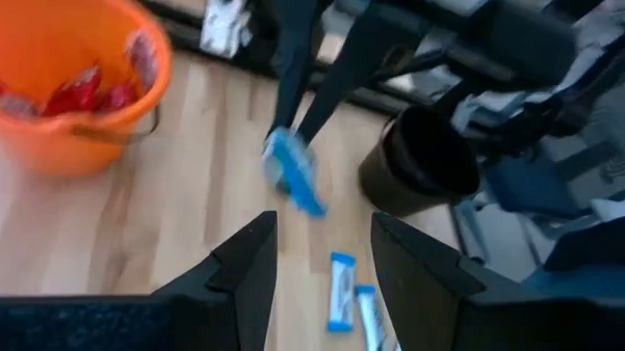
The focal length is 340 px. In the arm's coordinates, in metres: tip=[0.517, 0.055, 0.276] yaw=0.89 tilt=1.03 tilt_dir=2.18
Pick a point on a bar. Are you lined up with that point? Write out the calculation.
Bar: at (292, 169)
Where the gripper would land, going straight down: (187, 341)
Error right in the image ~ -0.011 m, ignoring height (the point only appears right of the landing spot because of the viewpoint)
Error up in the image ~ 0.021 m
Image right, in the arm's axes = (cos(yaw), sin(yaw)) = (cos(0.89), sin(0.89)) = (0.629, 0.777)
Image up, in the arm's axes = (-sin(yaw), cos(yaw)) = (-0.777, 0.629)
Move = error right * image right + error up * image up = -0.011 * (0.629, 0.777) + 0.021 * (-0.777, 0.629) = (-0.023, 0.005) m
New position = tip + move = (0.517, 0.055) + (-0.023, 0.005) = (0.494, 0.060) m
Length of the move = sqrt((-0.023)**2 + 0.005**2) = 0.024 m
Lined up (within 0.02 m)? 0.024 >= 0.02, so no
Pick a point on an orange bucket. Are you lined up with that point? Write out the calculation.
Orange bucket: at (53, 71)
Where the gripper would land, going straight down: (187, 341)
Error right in the image ~ -0.187 m
Error up in the image ~ 0.234 m
Image right, in the arm's axes = (cos(yaw), sin(yaw)) = (cos(0.89), sin(0.89)) = (0.629, 0.777)
Image up, in the arm's axes = (-sin(yaw), cos(yaw)) = (-0.777, 0.629)
Move = error right * image right + error up * image up = -0.187 * (0.629, 0.777) + 0.234 * (-0.777, 0.629) = (-0.299, 0.002) m
New position = tip + move = (0.517, 0.055) + (-0.299, 0.002) = (0.218, 0.057) m
Length of the move = sqrt((-0.299)**2 + 0.002**2) = 0.299 m
Lined up (within 0.02 m)? 0.299 >= 0.02, so no
